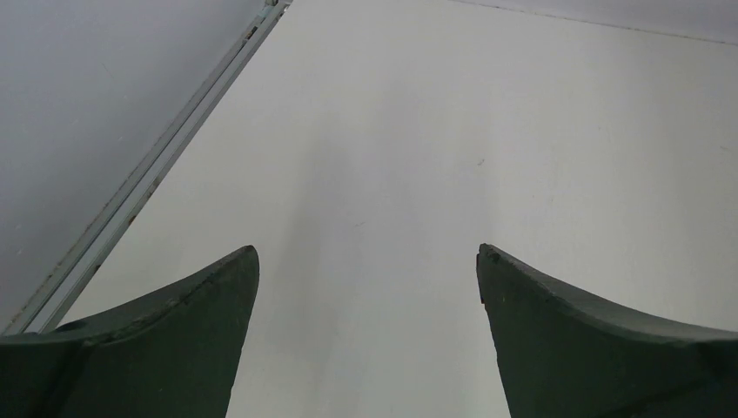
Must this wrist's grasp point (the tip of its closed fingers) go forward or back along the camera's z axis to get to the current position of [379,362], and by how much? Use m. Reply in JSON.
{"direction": "forward", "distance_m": 0.083}

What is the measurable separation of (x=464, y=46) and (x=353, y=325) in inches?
13.06

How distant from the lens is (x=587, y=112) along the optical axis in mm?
356

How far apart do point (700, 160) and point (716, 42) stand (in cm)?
20.9

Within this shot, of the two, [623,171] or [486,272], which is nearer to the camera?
[486,272]

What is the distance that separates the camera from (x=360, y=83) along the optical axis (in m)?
0.384

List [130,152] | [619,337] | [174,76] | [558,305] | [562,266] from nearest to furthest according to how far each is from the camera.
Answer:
[619,337], [558,305], [562,266], [130,152], [174,76]

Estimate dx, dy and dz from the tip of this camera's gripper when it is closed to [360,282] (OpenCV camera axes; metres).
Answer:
(-0.005, 0.033, 0.114)

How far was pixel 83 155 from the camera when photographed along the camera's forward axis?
0.977 ft

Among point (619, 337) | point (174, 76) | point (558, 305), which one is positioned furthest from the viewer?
point (174, 76)

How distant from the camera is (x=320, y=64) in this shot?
15.85 inches

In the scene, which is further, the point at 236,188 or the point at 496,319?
the point at 236,188

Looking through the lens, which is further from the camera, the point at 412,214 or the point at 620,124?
the point at 620,124

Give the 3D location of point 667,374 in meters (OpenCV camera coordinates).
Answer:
(0.045, 0.025, 0.056)

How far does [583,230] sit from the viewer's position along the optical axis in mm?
282

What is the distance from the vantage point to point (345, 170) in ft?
1.053

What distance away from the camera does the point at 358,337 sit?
9.50 inches

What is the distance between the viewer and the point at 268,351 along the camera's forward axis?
0.237 meters

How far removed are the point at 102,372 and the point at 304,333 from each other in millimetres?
190

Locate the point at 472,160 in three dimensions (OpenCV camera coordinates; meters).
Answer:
(0.088, -0.043, 0.324)

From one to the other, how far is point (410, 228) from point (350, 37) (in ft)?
0.857

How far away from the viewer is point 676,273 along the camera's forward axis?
260mm

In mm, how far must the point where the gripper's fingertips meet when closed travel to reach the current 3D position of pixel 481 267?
45

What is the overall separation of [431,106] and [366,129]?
7.0 centimetres

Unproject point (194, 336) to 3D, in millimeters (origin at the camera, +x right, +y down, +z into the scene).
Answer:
(-44, 31, 92)

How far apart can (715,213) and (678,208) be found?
2.7 cm

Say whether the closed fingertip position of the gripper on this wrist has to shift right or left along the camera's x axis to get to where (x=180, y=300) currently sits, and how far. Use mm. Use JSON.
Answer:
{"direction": "left", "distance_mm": 44}
